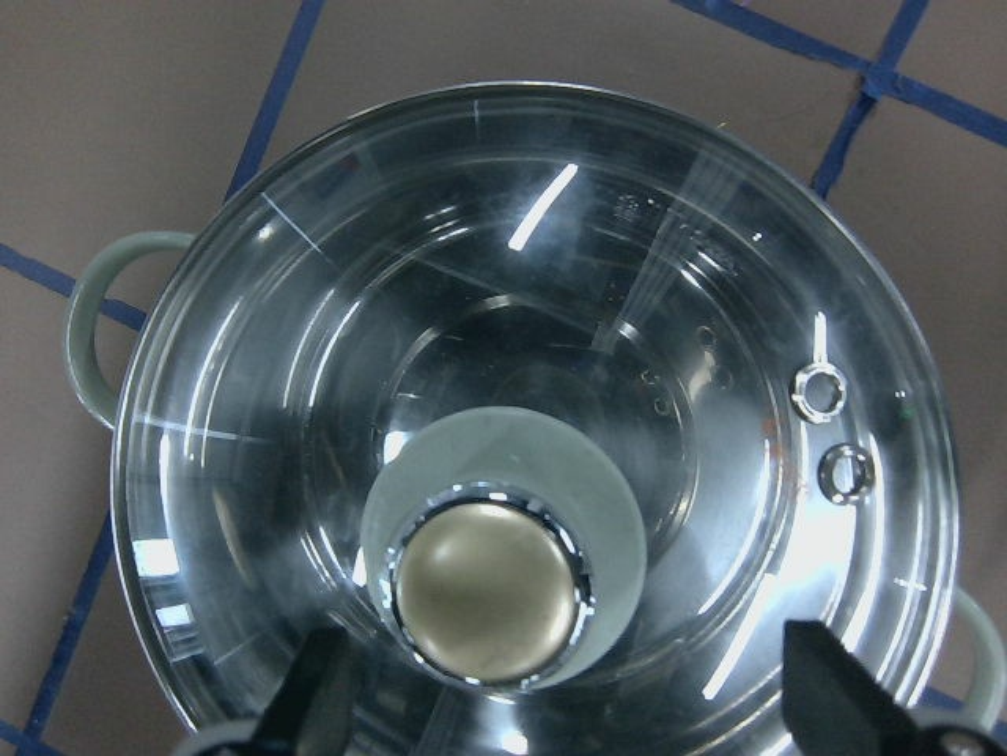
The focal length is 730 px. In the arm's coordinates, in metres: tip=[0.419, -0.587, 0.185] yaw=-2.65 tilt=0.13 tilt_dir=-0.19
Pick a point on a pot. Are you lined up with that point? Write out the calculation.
Pot: at (523, 389)
Where the gripper would land: (560, 641)
Offset right in the image ≈ -0.021 m
Offset up in the image ≈ 0.048 m
Image right, in the arm's axes = (cos(yaw), sin(yaw)) = (cos(-2.65), sin(-2.65)) = (-0.882, -0.472)
Image up, in the arm's axes = (-sin(yaw), cos(yaw)) = (0.472, -0.882)
Move = offset right × image right + offset up × image up = -0.021 × (-0.882, -0.472) + 0.048 × (0.472, -0.882) = (0.041, -0.032) m
Goal = tip + move = (0.419, -0.587) + (0.041, -0.032) = (0.460, -0.619) m
Distance to move = √(0.041² + (-0.032)²) = 0.052 m
Lined up (within 0.02 m)? 0.052 ≥ 0.02, so no
